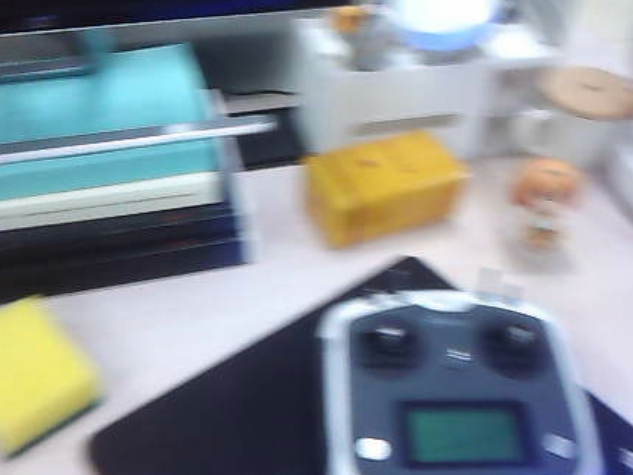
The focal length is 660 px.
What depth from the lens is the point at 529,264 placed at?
1.999 feet

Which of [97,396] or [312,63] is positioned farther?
[312,63]

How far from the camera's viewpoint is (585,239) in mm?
637

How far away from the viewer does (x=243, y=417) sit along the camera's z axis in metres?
0.477

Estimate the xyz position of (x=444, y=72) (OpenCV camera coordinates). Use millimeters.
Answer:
(124, -159, 637)

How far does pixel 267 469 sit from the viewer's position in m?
0.447

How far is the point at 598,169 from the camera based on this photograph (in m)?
0.717

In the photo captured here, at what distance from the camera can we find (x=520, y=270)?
1.976ft

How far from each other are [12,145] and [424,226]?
14.44 inches

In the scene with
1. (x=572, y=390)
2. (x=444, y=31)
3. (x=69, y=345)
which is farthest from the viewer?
(x=69, y=345)

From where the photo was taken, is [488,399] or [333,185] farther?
[333,185]

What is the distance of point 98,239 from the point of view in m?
0.552

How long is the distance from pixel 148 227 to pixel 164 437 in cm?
17.8

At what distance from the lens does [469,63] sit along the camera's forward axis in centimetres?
63.9

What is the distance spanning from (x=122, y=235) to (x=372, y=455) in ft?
0.914

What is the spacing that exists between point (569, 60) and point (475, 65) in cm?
34.1

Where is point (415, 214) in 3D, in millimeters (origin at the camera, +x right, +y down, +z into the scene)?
(93, -21, 620)
